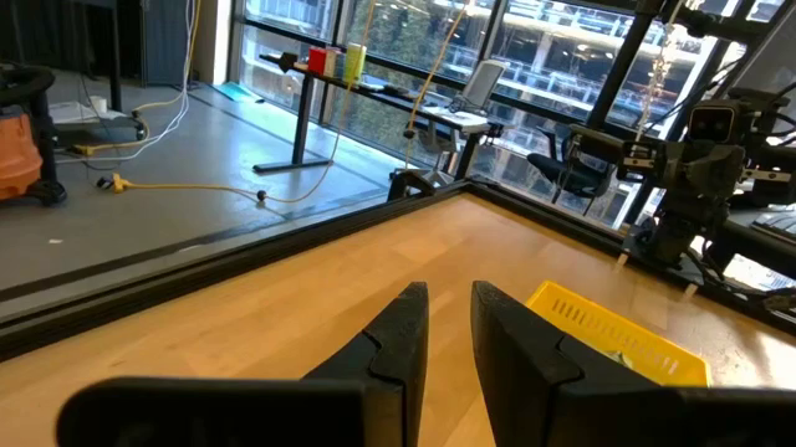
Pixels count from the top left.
**Question:** sideways move needed to align with the yellow tray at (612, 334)?
**Answer:** right: 19.2 cm

**Question:** Suppose you drive the end effector forward by 42 cm. Would you still come up short of the yellow tray?
**Answer:** no

